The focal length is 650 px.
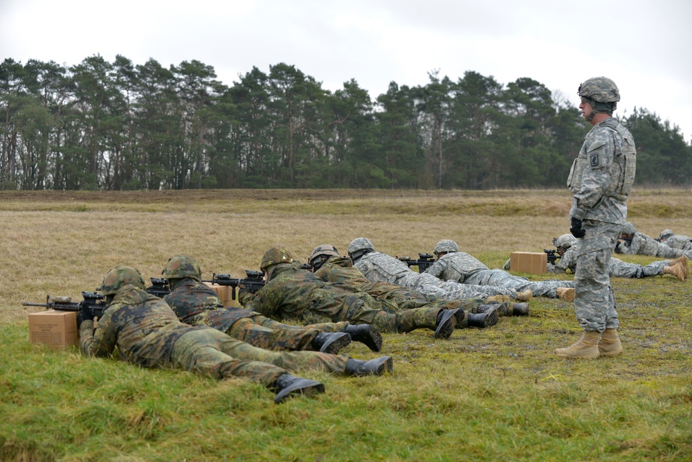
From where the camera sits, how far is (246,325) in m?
6.58

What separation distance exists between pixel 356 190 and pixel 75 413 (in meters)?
36.7

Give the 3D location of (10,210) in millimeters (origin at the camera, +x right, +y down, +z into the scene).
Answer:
(-12902, -772, 25172)

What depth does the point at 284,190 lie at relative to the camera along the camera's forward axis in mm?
39156

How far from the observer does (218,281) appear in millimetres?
9461

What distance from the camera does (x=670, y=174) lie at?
6612cm

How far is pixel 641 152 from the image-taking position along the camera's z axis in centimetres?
6338

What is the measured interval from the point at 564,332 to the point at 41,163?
1955 inches

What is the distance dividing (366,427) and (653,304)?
7.68 meters

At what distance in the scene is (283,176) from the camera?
177 ft

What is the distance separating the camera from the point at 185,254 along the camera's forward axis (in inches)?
643

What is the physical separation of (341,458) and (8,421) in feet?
7.79

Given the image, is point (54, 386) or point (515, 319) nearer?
point (54, 386)

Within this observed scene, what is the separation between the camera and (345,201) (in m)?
33.1

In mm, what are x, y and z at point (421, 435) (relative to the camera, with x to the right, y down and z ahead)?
(503, 1367, 4379)

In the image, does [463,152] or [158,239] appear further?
[463,152]

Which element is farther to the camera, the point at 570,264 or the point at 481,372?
the point at 570,264

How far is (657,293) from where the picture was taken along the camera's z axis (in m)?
11.6

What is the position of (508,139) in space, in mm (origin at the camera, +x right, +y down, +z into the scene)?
(14303, -8051, 57656)

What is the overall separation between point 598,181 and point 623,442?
10.5 feet

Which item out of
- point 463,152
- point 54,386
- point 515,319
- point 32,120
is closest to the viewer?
point 54,386

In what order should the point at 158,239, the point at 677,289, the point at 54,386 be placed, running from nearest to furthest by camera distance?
the point at 54,386, the point at 677,289, the point at 158,239

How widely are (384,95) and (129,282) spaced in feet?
167
